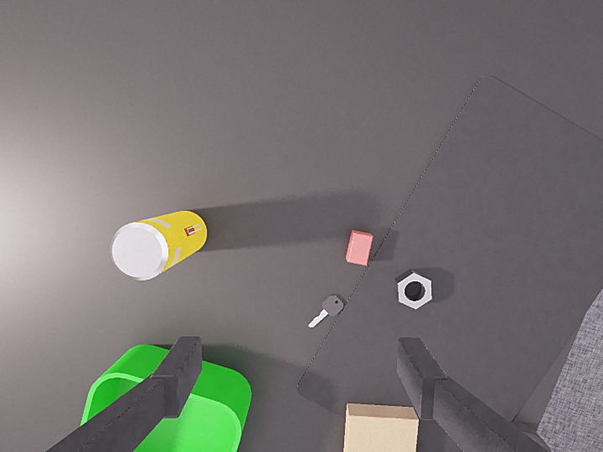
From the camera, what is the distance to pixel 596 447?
1302 millimetres

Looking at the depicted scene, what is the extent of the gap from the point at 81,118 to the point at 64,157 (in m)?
0.053

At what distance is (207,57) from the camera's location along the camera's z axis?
0.441 m

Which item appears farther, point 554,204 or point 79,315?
point 79,315

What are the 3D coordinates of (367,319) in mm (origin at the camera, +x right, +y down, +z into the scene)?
(82, 117, 472)

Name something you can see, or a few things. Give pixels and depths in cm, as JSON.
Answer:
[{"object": "box", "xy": [380, 428], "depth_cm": 46.1}, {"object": "nut", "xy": [420, 295], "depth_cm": 45.5}, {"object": "key", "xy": [328, 309], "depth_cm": 47.1}, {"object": "bin", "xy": [195, 417], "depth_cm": 49.4}, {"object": "can", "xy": [157, 243], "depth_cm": 33.3}, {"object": "block", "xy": [359, 248], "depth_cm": 43.9}]

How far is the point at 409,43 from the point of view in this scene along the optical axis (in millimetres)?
434

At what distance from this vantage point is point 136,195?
1.521 ft

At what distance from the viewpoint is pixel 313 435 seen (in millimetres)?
496

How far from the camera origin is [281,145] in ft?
1.481

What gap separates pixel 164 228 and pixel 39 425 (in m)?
0.381

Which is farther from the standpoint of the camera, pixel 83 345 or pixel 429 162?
pixel 83 345

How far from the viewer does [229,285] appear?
1.557 ft

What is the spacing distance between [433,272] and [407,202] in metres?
0.092

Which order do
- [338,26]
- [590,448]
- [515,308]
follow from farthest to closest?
[590,448], [515,308], [338,26]

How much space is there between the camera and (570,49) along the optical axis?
0.430m

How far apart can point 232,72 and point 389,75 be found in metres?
0.183

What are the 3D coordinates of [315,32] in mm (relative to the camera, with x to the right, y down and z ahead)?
(16, -224, 435)
